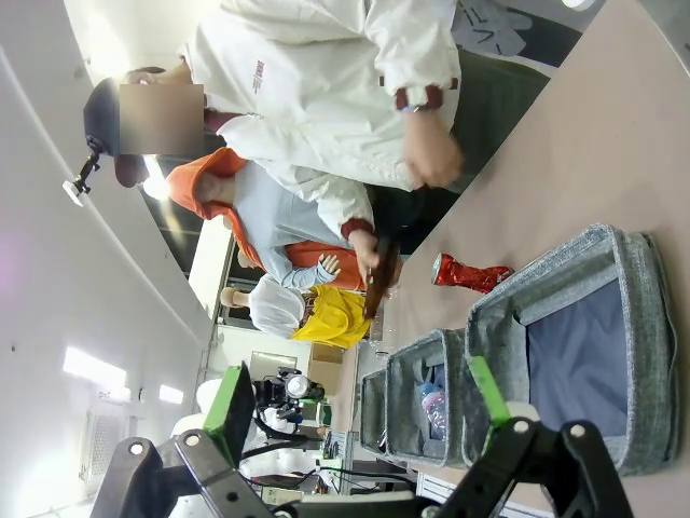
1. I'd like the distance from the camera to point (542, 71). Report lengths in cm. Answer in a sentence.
Point (542, 71) has a depth from the camera of 127.8 cm.
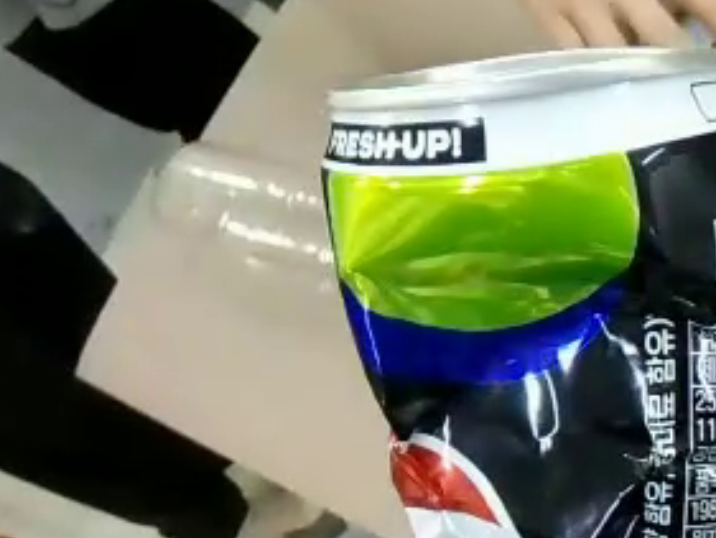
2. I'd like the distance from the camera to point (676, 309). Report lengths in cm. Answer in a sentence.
Point (676, 309) has a depth from the camera of 9.4 cm.
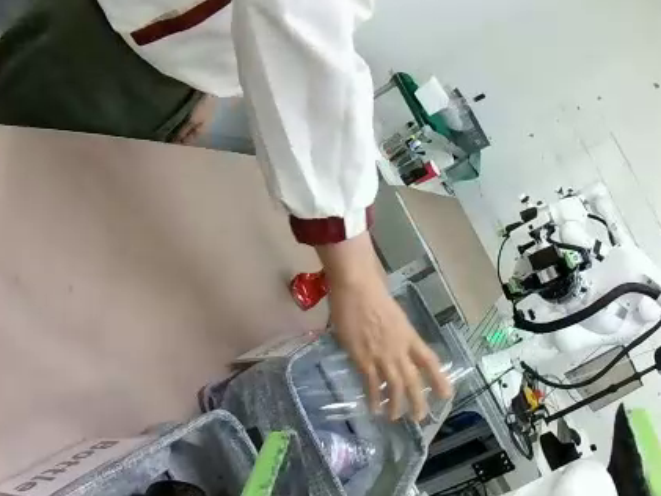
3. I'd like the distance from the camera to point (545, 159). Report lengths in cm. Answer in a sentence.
Point (545, 159) has a depth from the camera of 343.9 cm.
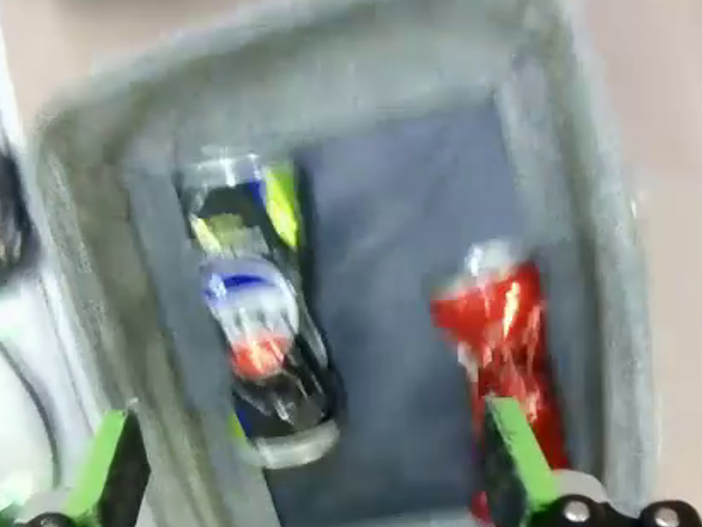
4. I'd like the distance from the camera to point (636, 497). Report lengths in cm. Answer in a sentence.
Point (636, 497) has a depth from the camera of 22.7 cm.
